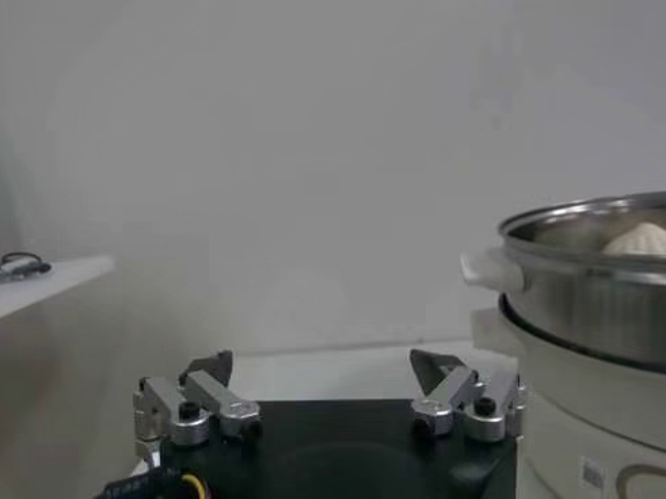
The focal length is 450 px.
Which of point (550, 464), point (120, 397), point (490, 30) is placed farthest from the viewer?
point (120, 397)

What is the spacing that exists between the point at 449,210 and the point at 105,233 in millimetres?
569

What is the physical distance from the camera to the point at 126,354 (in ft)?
2.548

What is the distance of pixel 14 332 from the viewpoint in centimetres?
78.5

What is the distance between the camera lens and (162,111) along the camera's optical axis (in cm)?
69.0

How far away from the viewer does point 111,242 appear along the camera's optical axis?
0.738 m

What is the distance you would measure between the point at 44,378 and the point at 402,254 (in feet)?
2.307

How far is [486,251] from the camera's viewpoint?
427 mm

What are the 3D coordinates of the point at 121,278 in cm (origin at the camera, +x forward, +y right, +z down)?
(74.9, -37.0, 5.1)

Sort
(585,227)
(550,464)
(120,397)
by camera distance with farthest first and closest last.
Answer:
(120,397), (585,227), (550,464)

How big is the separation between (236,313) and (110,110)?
391mm

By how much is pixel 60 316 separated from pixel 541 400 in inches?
30.63

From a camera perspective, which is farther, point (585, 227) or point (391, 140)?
point (391, 140)

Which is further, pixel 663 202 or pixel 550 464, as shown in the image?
pixel 663 202

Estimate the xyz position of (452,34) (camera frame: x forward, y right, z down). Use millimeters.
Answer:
(638, 166, -301)

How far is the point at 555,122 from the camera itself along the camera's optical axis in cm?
65.0

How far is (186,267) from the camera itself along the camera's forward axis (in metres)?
0.736

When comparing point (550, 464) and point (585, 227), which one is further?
point (585, 227)

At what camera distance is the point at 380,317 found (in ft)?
2.387

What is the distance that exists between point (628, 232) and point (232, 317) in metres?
0.561

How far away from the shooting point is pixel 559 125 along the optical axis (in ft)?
2.136

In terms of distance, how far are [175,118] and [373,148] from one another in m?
0.315

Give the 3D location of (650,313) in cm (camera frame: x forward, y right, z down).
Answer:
(27.9, 19.0, 3.9)
